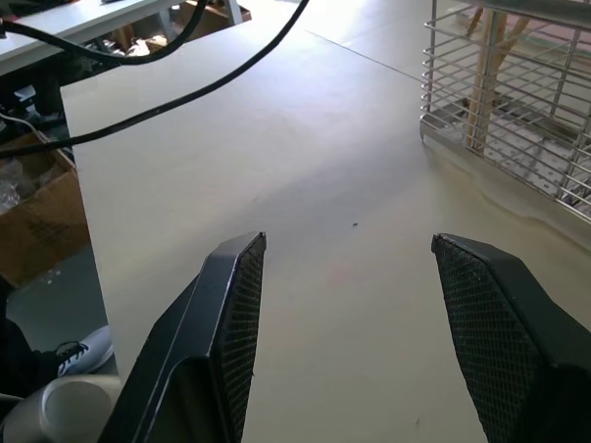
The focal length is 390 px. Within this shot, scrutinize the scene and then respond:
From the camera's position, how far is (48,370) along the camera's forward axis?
86.0 cm

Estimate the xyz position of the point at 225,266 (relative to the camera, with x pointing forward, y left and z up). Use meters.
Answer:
(0.076, 0.014, -0.009)

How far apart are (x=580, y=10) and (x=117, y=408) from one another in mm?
232

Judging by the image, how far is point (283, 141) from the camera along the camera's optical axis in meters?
0.411

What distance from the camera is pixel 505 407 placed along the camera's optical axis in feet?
0.220

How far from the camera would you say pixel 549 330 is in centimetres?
6.2

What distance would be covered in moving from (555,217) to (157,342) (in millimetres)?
294

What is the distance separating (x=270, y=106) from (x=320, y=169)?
0.486ft

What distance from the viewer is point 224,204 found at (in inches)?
13.88

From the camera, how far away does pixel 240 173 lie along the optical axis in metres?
0.382

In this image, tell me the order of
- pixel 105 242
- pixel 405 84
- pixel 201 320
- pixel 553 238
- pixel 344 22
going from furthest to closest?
pixel 344 22 → pixel 405 84 → pixel 105 242 → pixel 553 238 → pixel 201 320

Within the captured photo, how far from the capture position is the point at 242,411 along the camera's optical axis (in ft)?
0.242

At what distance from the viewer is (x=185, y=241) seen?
12.88 inches

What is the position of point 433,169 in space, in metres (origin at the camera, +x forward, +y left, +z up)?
(0.344, -0.122, 0.047)

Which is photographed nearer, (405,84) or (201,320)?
(201,320)

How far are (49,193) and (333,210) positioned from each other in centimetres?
112.0

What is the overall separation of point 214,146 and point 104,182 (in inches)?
4.83

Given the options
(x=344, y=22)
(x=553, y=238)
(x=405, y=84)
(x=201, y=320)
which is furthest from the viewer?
(x=344, y=22)

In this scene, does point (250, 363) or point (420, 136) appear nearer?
point (250, 363)

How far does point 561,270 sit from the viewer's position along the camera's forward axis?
0.252 meters

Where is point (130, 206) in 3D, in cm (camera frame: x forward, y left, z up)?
(37.3, 16.0, 1.5)

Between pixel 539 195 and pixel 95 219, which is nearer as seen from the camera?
pixel 539 195
